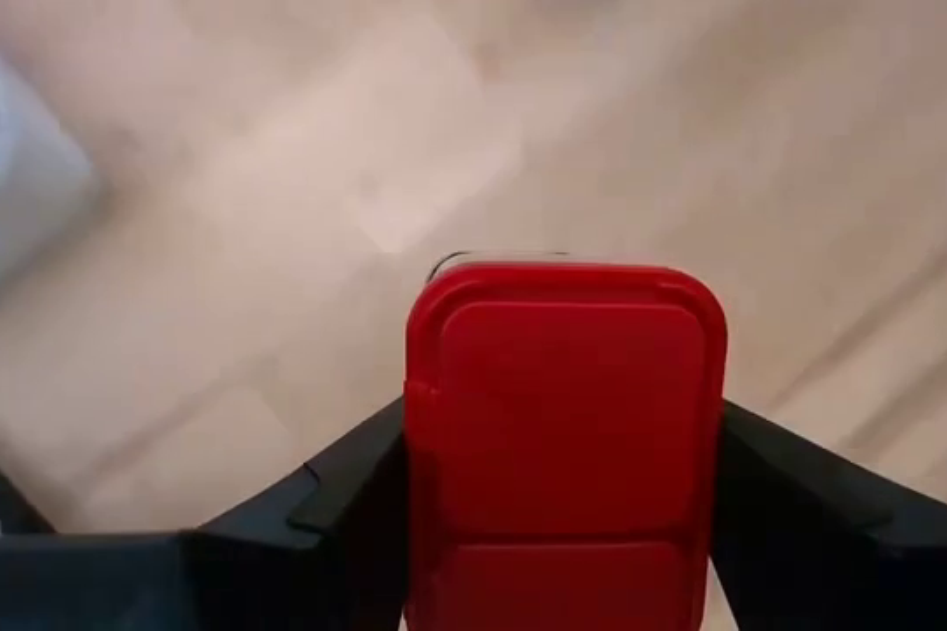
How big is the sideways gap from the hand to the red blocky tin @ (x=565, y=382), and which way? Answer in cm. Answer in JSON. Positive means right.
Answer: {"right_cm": 0.1}
